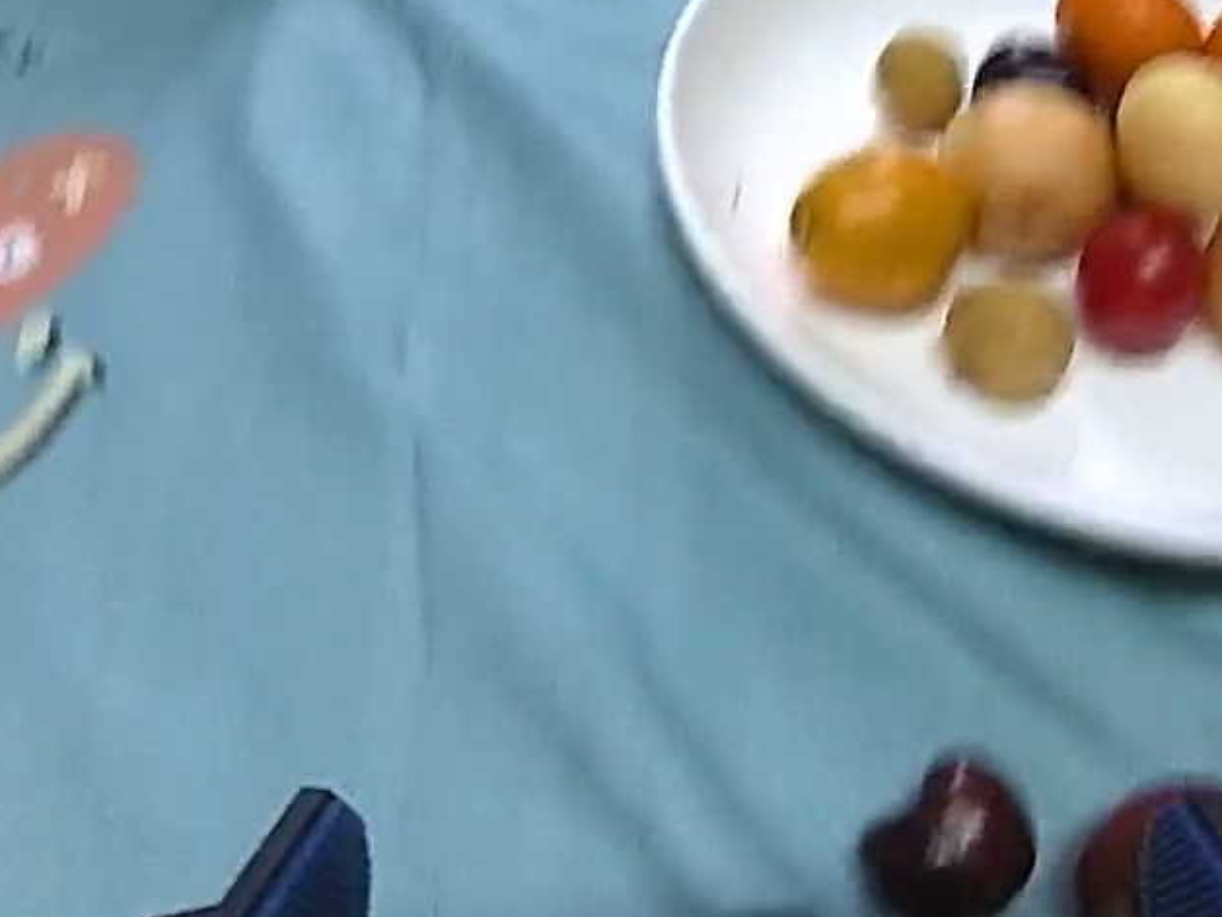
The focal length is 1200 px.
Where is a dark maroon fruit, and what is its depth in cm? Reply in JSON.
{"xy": [950, 859], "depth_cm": 19.8}
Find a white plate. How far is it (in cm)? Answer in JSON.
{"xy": [1189, 454], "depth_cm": 26.2}
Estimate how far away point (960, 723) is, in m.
0.23
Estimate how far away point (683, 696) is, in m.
0.23
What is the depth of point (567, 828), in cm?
21.5
